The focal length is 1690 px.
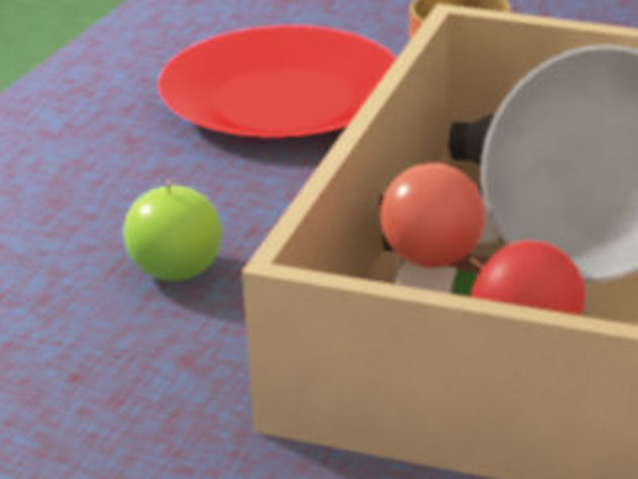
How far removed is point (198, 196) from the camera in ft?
3.932

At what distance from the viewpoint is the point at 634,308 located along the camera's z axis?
1.158 meters

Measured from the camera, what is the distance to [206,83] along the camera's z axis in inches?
57.51

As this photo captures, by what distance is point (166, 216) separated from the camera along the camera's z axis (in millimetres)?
1177

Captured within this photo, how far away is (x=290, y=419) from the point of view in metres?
1.046

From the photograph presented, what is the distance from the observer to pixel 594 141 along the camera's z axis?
1.110 m

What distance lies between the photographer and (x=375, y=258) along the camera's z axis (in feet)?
3.989

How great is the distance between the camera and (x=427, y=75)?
4.179 ft

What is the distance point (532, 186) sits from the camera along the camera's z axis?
44.04 inches
